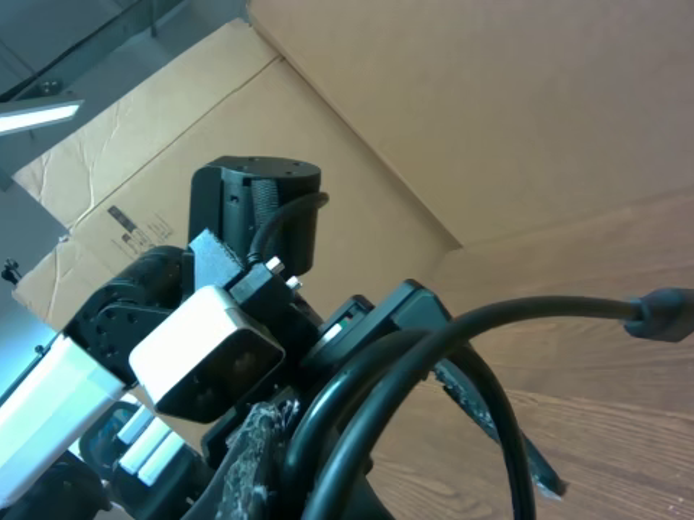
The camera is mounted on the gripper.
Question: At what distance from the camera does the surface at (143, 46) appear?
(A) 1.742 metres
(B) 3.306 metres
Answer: (B) 3.306 metres

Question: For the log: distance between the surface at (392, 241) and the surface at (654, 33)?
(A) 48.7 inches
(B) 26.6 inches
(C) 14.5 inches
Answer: (B) 26.6 inches

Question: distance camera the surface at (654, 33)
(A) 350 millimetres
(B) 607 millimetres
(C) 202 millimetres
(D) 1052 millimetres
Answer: (B) 607 millimetres

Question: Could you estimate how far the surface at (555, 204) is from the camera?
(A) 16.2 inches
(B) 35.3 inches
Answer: (B) 35.3 inches

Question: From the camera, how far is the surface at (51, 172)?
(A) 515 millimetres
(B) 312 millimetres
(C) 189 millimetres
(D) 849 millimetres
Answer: (D) 849 millimetres

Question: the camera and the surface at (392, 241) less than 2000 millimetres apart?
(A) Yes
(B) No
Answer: (A) Yes

